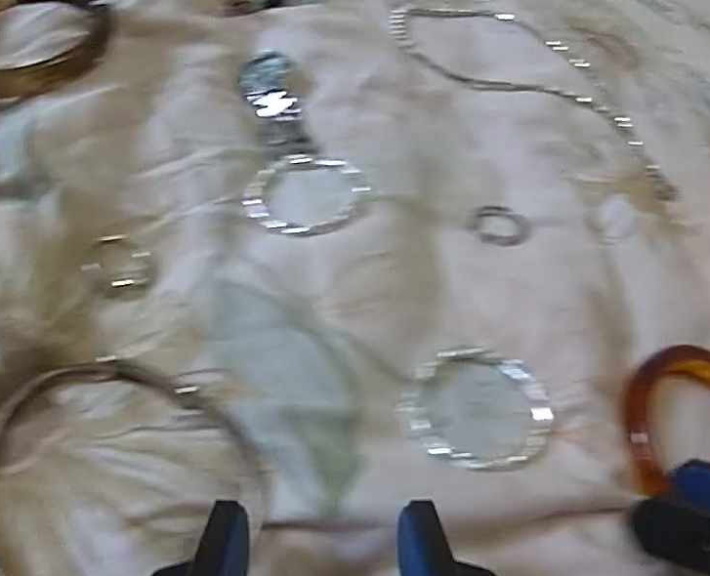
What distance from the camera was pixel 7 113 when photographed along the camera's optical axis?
0.573 feet

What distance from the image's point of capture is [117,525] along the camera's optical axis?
119 millimetres

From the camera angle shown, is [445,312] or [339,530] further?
[445,312]

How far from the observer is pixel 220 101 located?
0.218 m

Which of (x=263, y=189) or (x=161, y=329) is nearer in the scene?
(x=161, y=329)

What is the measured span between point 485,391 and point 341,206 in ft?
0.252

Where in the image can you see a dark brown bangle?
(20, 40)

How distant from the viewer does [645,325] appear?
20.8 centimetres

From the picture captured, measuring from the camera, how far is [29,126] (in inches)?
6.80

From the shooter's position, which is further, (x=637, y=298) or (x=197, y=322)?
(x=637, y=298)

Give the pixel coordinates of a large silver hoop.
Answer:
(10, 444)

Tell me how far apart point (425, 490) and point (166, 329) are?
0.260ft

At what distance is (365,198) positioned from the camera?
0.204 m

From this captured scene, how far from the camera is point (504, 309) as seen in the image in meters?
0.188

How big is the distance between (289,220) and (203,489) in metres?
0.092

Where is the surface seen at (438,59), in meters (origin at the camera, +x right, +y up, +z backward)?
(0.041, 0.114, -0.280)

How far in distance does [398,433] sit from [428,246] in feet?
0.234

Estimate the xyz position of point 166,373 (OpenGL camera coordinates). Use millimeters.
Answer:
(-48, -21, -146)

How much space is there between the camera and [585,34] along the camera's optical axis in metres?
0.348
